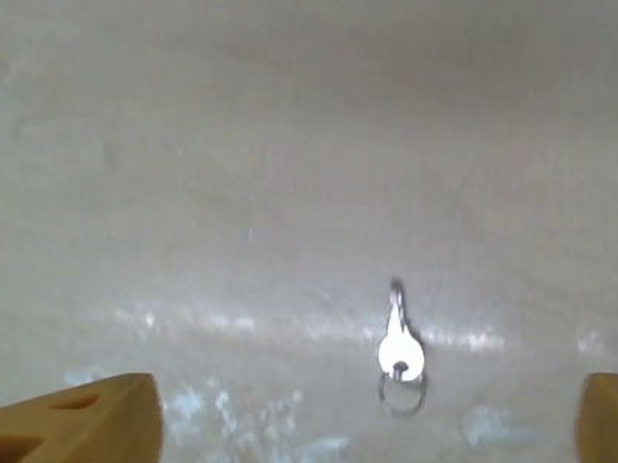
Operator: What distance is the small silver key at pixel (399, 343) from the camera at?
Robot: 18.3 cm
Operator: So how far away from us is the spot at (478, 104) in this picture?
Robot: 15.8 cm
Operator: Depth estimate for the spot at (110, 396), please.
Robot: 8.7 cm
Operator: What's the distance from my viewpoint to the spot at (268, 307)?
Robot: 19.0 cm
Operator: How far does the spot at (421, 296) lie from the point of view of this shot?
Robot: 17.7 cm
